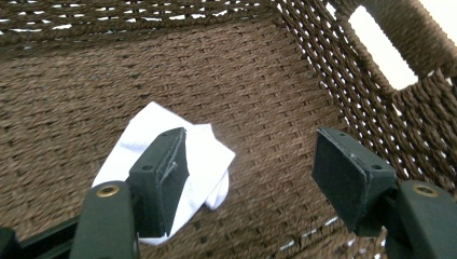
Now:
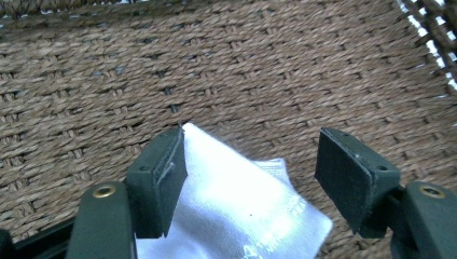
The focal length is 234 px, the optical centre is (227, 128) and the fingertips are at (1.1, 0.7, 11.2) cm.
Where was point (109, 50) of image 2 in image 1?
[101, 62]
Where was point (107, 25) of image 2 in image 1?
[99, 47]
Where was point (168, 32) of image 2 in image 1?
[139, 51]
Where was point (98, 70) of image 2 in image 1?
[94, 74]
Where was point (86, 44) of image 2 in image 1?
[86, 59]
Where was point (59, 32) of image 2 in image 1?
[68, 51]
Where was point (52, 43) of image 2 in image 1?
[64, 58]
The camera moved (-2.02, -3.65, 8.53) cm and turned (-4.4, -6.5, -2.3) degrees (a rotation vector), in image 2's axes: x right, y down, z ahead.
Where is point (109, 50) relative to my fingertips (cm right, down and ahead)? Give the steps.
Same point in image 1: (101, 62)
Lens distortion: small
Corrected for the turn = (101, 62) rotated by (4.4, 6.5, 2.3) degrees = (134, 42)
Parallax in x = 134 − 109 = 25 px
Pixels from centre = 134 − 227 = -93 px
Depth = (focal length × move right − pixels from centre × move ahead) ÷ parallax = (234 × (-2.02) − (-93) × 8.53) ÷ 25 = (-472.68 − (-793.29)) ÷ 25 = 320.61 ÷ 25 = 12.8 cm
Right of the camera = (x − centre x) × depth ÷ focal length = (109 − 227) × 12.8 ÷ 234 = -6.5 cm
Down from the camera = (y − centre y) × depth ÷ focal length = (50 − 128) × 12.8 ÷ 234 = -4.3 cm
Offset = (right, down, depth) − fingertips = (-6.5, -4.3, 12.8) − (1.1, 0.7, 11.2) = (-7.6, -5.0, 1.6) cm
Would the fingertips close on that exact spot? no
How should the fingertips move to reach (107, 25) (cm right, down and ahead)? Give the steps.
Same point in image 1: (99, 47)
Lens distortion: small
Corrected for the turn = (99, 47) rotated by (4.4, 6.5, 2.3) degrees = (132, 27)
Parallax in x = 132 − 107 = 25 px
Pixels from centre = 132 − 227 = -95 px
Depth = (focal length × move right − pixels from centre × move ahead) ÷ parallax = (234 × (-2.02) − (-95) × 8.53) ÷ 25 = (-472.68 − (-810.35)) ÷ 25 = 337.67 ÷ 25 = 13.5 cm
Right of the camera = (x − centre x) × depth ÷ focal length = (107 − 227) × 13.5 ÷ 234 = -6.9 cm
Down from the camera = (y − centre y) × depth ÷ focal length = (25 − 128) × 13.5 ÷ 234 = -5.9 cm
Offset = (right, down, depth) − fingertips = (-6.9, -5.9, 13.5) − (1.1, 0.7, 11.2) = (-8.0, -6.6, 2.3) cm
Would the fingertips close on that exact spot? no
